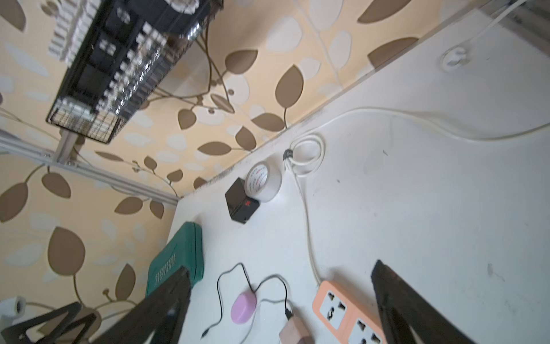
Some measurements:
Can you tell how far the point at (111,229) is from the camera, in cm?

72.2 centimeters

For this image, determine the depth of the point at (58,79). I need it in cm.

45.4 centimeters

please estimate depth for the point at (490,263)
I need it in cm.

21.7 centimeters

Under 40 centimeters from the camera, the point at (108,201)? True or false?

false

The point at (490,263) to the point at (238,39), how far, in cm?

53.1 centimeters

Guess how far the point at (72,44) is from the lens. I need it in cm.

25.9 centimeters

